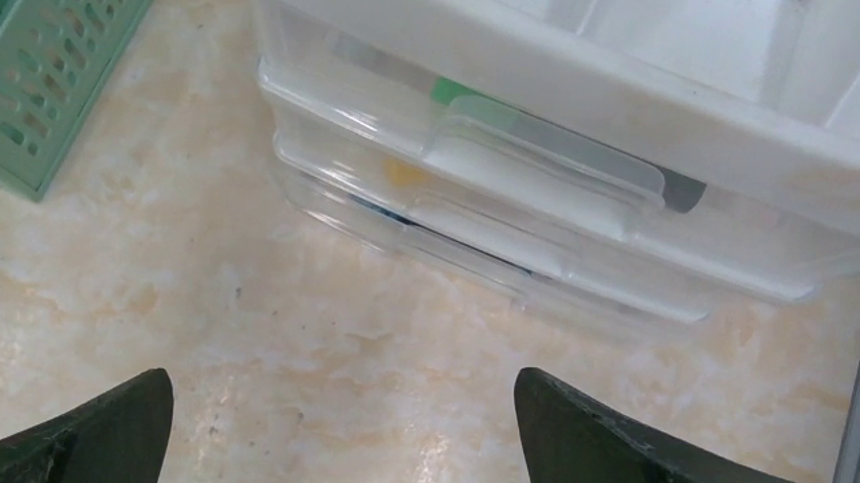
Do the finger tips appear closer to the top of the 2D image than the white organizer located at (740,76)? No.
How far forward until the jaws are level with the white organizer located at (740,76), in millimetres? 57 mm.
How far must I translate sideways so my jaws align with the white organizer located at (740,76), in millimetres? 102 mm right.
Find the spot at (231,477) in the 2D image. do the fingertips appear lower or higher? Higher.
